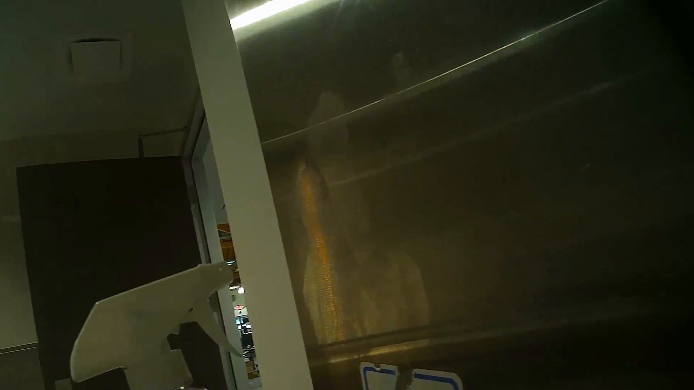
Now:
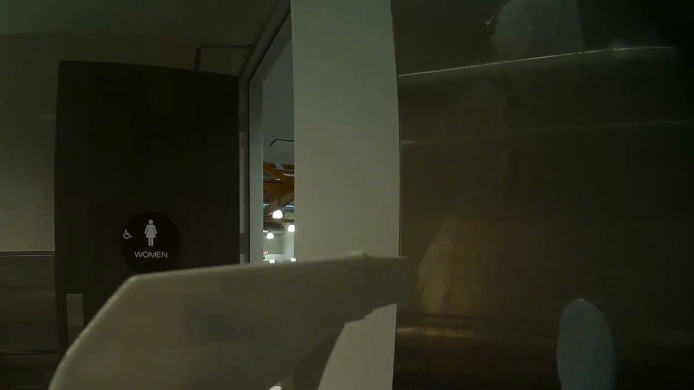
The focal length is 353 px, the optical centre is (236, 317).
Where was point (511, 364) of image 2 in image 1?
[357, 337]
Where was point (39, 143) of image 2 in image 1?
[9, 245]
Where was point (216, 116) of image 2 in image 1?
[166, 195]
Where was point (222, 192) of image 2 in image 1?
[184, 260]
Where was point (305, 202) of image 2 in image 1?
[243, 260]
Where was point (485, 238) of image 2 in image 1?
[326, 266]
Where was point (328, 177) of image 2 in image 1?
[254, 239]
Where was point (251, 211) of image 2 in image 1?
hidden
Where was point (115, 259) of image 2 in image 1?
hidden
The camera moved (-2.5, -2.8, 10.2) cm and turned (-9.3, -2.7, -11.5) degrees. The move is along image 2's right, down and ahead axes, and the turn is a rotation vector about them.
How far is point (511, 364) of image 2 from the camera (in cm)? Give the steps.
Match in image 1: (357, 337)
Lens distortion: too large to triangulate
Depth by eye ≈ 14.1 cm
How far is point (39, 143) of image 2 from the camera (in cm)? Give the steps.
Match in image 1: (9, 245)
Lens distortion: too large to triangulate
Depth by eye ≈ 168.6 cm
